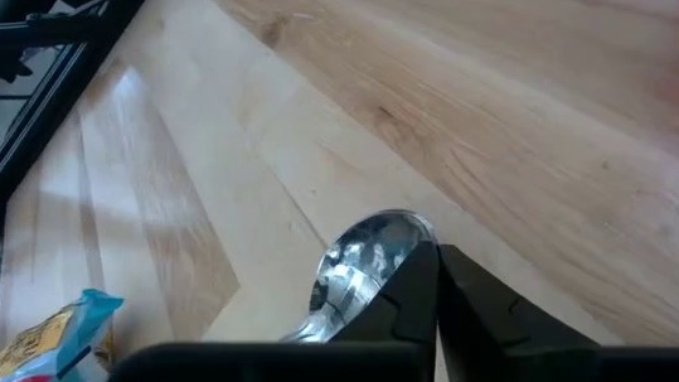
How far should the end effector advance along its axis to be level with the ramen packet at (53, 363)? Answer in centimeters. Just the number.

4.1

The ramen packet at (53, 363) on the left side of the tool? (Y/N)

Y

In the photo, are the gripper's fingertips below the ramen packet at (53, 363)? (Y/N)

N

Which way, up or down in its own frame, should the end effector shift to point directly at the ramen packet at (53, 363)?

down

